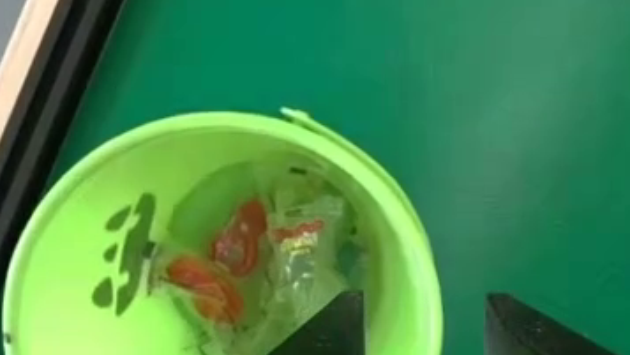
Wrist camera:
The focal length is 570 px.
estimated depth of the spot at pixel x=126, y=334 = 26.2 cm
distance camera to the spot at pixel x=623, y=161 = 30.0 cm
the spot at pixel x=579, y=67 distance from lens = 29.7 cm
depth reading for the spot at pixel x=263, y=48 = 30.3 cm
